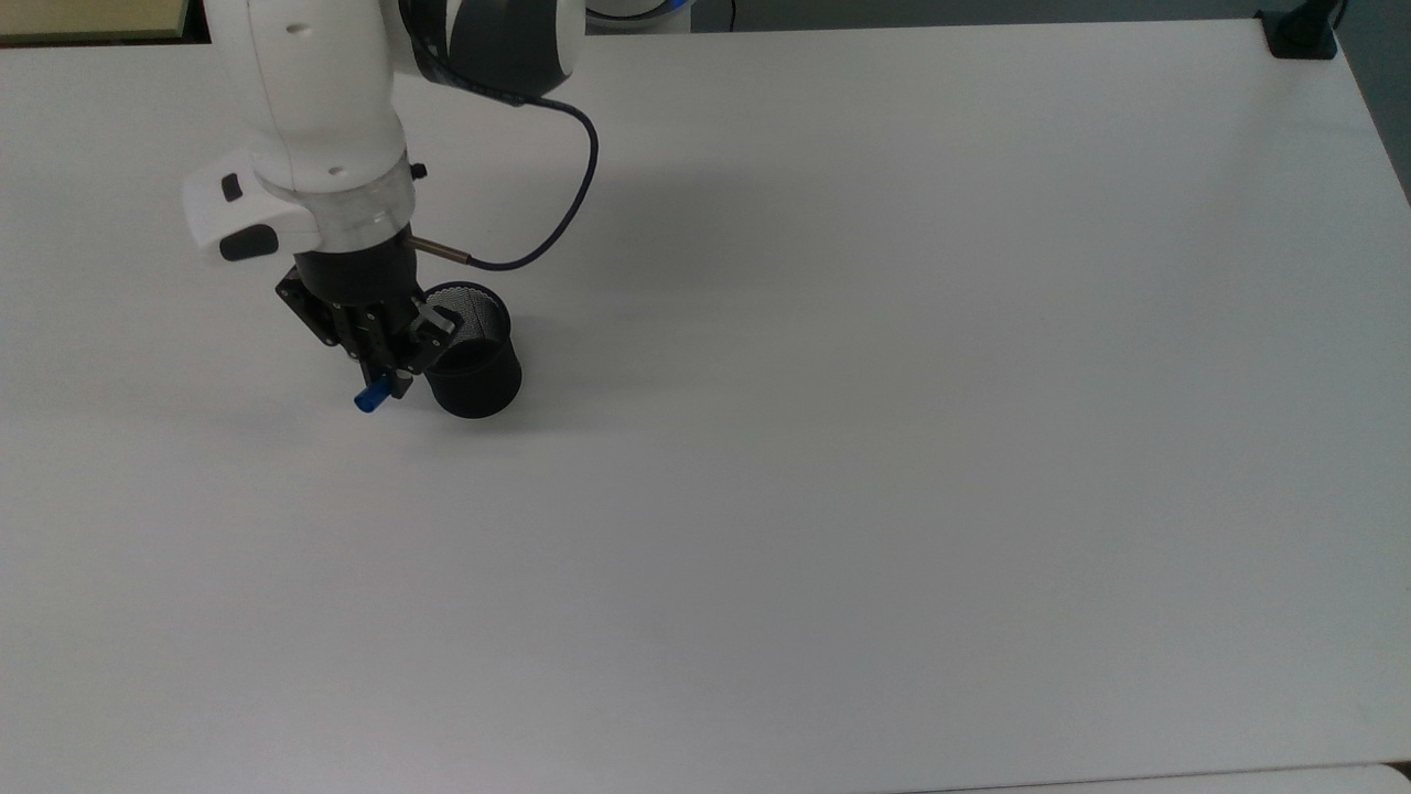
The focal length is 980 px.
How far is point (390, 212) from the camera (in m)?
0.589
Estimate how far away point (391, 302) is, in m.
0.660
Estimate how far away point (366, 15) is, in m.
0.499
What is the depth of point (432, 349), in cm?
68.2
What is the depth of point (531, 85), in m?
0.576
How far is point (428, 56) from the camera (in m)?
0.566
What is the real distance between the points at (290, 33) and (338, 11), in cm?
2.6
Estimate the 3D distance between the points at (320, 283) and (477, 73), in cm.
17.1
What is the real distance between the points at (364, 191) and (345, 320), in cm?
14.7
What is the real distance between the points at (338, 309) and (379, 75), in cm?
19.8
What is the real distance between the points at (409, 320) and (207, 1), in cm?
24.1
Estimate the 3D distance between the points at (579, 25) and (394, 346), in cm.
26.7
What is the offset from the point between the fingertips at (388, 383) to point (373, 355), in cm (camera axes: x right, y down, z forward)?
-0.4, -2.0, -2.2
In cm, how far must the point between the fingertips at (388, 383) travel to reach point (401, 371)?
3.9
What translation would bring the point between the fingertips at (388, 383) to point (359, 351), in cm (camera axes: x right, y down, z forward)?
-0.7, -2.3, -4.2
